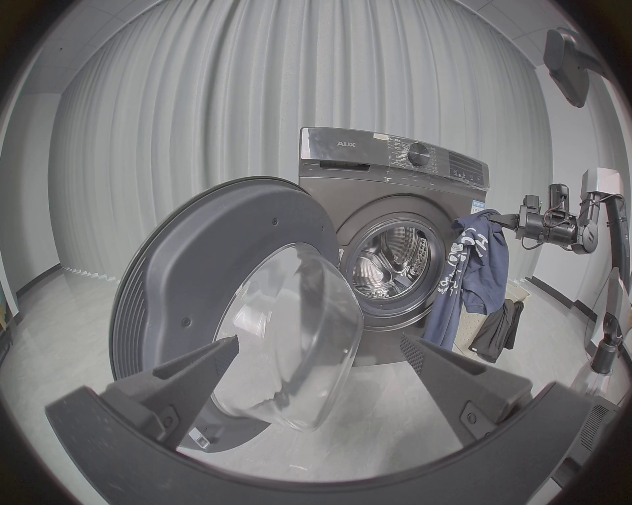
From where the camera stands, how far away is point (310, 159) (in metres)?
0.361

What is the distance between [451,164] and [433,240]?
22.3cm

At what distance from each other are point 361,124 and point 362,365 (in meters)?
1.186

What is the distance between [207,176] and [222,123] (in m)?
0.303

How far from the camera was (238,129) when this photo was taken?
29.03 inches

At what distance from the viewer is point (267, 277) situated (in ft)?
0.603

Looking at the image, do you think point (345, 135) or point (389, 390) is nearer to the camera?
point (345, 135)

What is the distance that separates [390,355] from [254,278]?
2.301ft

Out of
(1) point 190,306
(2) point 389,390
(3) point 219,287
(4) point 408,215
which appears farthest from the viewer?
(2) point 389,390

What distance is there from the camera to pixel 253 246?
0.162 metres

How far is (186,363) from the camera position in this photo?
0.054m

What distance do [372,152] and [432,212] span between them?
0.237m

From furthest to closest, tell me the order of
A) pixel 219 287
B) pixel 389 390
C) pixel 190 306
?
pixel 389 390 > pixel 219 287 > pixel 190 306

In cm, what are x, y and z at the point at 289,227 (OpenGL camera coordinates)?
(-3.3, 3.0, -20.8)

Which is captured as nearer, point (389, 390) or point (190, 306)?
point (190, 306)

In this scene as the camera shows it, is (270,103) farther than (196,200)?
Yes

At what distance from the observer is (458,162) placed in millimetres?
356

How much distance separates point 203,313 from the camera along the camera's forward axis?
0.395 ft

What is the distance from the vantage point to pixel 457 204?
1.301 ft

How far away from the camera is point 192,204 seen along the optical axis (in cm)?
11.8

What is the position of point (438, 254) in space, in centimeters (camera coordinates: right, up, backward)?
(37.8, -0.9, -45.6)

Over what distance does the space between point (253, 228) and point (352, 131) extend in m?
0.359

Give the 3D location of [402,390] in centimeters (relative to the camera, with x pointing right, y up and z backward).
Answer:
(33.7, -54.7, -50.7)
